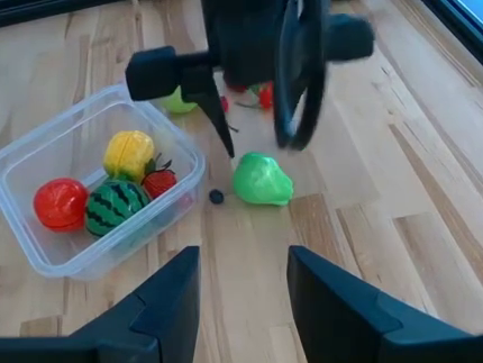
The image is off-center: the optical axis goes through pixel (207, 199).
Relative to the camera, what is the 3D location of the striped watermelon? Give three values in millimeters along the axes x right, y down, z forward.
(-88, 6, 333)
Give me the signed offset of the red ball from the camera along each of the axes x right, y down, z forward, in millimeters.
(-144, 4, 342)
